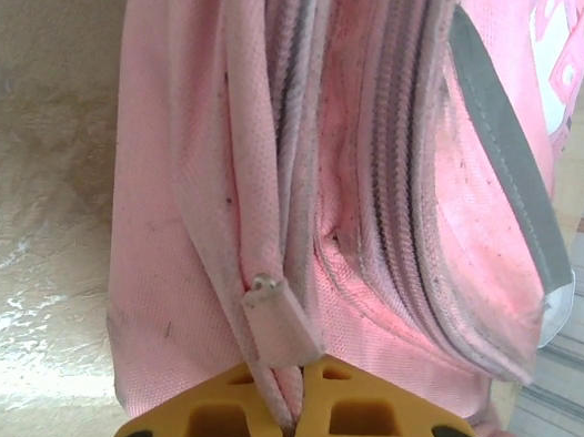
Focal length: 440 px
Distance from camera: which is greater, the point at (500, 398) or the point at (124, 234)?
The point at (500, 398).

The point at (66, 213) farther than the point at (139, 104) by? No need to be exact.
0.04 meters.

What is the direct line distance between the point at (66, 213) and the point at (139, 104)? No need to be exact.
0.06 meters.

